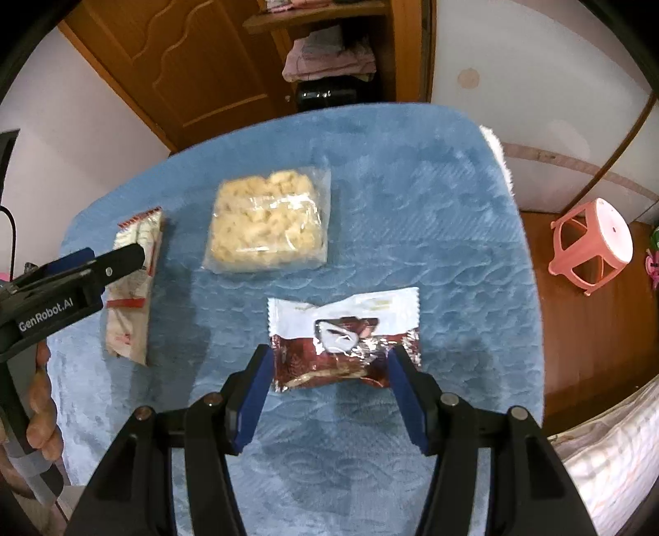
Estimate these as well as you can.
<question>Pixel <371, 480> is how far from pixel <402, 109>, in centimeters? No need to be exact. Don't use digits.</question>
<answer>twenty-eight centimetres</answer>
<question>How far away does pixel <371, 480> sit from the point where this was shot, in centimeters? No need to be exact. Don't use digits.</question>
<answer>eleven centimetres</answer>
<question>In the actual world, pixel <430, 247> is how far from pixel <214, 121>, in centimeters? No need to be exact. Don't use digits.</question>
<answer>one hundred forty-one centimetres</answer>
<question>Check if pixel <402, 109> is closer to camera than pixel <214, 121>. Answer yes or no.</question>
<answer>yes</answer>
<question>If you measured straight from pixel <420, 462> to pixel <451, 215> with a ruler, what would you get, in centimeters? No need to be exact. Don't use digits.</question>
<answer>fifteen centimetres</answer>
